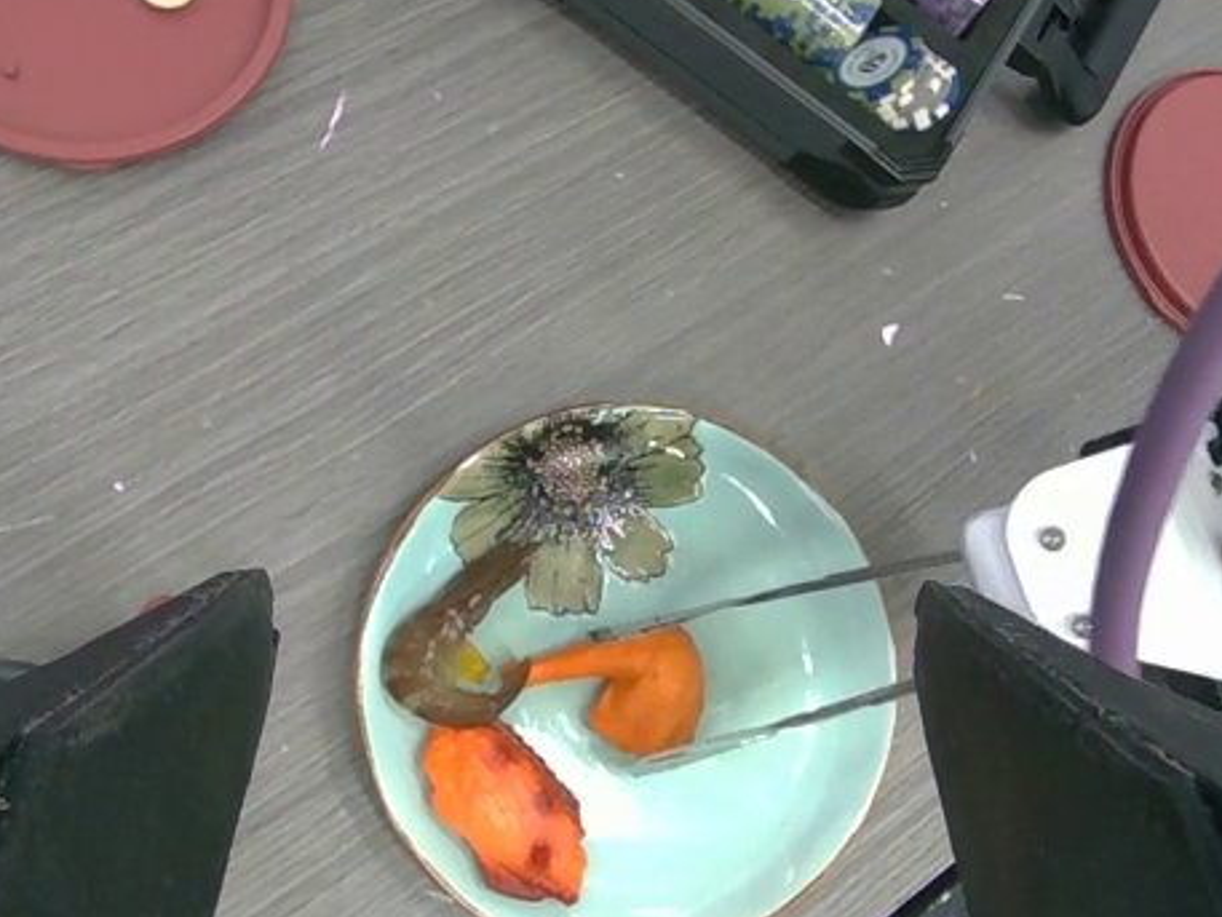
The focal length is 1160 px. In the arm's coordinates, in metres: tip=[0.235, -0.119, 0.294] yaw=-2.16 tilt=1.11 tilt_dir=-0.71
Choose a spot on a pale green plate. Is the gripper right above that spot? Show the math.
Pale green plate: pixel (715, 838)
Where the gripper would land: (416, 675)
Error right in the picture ≈ 0.112 m
Error up in the picture ≈ -0.055 m
Picture right, in the arm's axes = (cos(yaw), sin(yaw)) = (cos(-2.16), sin(-2.16)) = (-0.556, -0.831)
Picture up, in the arm's axes = (-sin(yaw), cos(yaw)) = (0.831, -0.556)
Move = error right * picture right + error up * picture up = 0.112 * (-0.556, -0.831) + (-0.055) * (0.831, -0.556) = (-0.108, -0.062) m
New position = tip + move = (0.235, -0.119) + (-0.108, -0.062) = (0.127, -0.181) m
Distance to move = sqrt((-0.108)^2 + (-0.062)^2) = 0.125 m
Lined up (within 0.02 m)? 0.125 >= 0.02, so no
